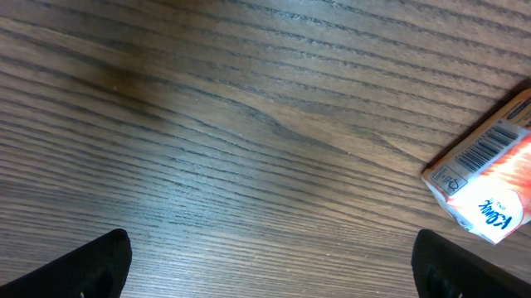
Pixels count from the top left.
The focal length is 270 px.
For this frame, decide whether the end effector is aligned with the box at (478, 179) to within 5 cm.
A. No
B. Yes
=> A
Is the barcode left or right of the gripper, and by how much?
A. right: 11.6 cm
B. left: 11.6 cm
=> A
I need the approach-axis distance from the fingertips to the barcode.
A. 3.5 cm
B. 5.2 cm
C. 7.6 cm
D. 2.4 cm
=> B
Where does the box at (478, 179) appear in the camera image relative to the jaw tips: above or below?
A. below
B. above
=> B
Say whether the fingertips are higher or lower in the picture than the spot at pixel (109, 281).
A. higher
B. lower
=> A
